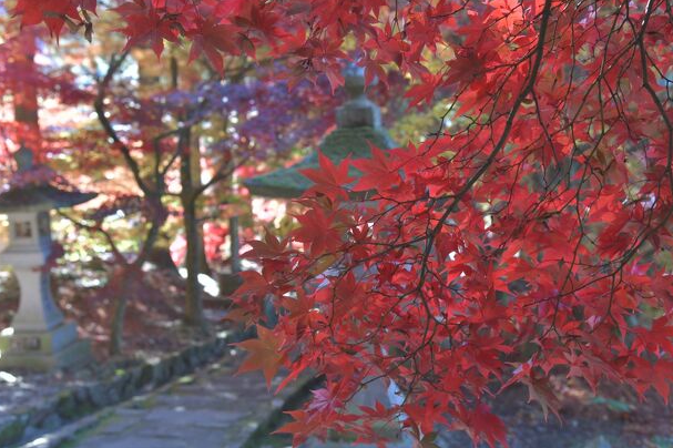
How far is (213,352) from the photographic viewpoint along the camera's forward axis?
798 cm

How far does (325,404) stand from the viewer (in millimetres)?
1418

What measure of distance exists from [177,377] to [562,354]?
6290 millimetres

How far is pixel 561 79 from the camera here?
171 centimetres

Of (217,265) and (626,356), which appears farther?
(217,265)

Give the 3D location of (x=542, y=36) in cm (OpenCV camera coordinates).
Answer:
(41, -38, 125)

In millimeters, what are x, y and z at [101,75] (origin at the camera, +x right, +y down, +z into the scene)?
(-2544, -1602, 6729)

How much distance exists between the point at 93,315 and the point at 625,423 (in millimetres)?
6525

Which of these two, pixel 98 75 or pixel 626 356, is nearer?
pixel 626 356

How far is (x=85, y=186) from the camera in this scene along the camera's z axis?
23.8ft

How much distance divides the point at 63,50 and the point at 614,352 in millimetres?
7232

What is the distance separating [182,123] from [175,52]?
1656mm

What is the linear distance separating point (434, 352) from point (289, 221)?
7071mm

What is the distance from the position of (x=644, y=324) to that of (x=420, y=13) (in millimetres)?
5090

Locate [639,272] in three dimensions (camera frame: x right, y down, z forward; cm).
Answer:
(84, 13, 173)

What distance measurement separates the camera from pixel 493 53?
4.96 ft

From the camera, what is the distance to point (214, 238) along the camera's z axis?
11.3m

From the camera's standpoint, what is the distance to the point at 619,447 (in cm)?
487

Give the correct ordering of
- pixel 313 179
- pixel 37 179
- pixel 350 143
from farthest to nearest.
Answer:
1. pixel 37 179
2. pixel 350 143
3. pixel 313 179

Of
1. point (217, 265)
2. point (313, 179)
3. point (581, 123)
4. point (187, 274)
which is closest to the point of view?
point (313, 179)

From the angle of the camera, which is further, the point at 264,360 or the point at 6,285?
the point at 6,285

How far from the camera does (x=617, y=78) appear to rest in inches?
60.3

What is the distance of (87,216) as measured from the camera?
6597mm
